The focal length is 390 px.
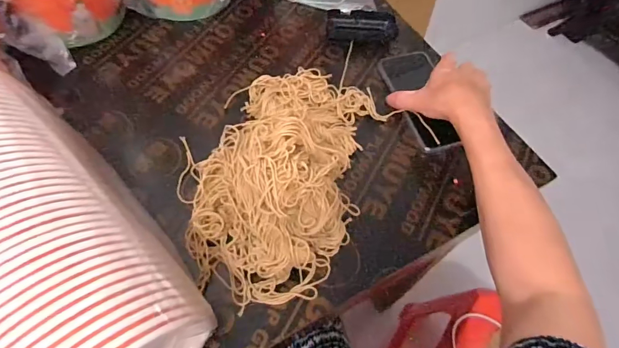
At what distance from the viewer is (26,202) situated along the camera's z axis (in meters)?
0.278

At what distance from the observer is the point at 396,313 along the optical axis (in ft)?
3.711

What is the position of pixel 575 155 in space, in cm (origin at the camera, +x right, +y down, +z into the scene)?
(127.4, -8.9, 184.8)

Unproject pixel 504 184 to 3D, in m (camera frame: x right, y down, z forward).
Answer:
(0.200, 0.011, 0.397)

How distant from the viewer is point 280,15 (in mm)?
632

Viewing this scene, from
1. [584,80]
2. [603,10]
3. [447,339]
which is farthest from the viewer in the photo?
[584,80]

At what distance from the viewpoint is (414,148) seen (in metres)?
0.506

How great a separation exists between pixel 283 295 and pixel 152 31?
0.452m

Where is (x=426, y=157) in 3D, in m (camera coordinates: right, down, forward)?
(0.152, -0.022, 0.499)

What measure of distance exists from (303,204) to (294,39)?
0.315 metres

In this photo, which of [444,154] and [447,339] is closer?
[444,154]

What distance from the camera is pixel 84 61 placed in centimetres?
55.8

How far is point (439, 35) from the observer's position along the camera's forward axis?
231.6 cm

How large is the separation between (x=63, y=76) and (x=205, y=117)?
217 mm

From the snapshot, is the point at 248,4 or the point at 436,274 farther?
the point at 436,274

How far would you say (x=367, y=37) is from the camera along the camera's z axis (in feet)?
1.994

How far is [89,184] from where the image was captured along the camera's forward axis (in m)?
0.311

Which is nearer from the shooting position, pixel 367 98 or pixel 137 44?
pixel 367 98

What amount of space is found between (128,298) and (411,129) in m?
0.395

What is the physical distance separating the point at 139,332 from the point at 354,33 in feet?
1.690

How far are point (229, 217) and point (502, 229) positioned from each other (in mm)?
285

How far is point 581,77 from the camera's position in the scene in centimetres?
179.6

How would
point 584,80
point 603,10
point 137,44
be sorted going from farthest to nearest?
point 584,80 > point 603,10 > point 137,44
